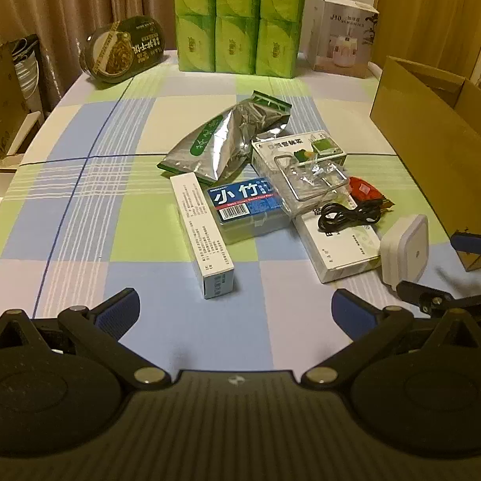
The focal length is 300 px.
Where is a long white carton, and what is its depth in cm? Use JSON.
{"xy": [203, 237], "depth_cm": 24.4}
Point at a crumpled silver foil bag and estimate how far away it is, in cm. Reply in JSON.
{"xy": [230, 138], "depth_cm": 34.1}
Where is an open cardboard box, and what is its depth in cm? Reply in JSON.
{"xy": [451, 154], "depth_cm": 28.4}
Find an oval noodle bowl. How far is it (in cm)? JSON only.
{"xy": [124, 50], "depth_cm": 49.4}
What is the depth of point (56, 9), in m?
0.993
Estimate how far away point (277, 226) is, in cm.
29.8
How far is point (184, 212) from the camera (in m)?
0.262
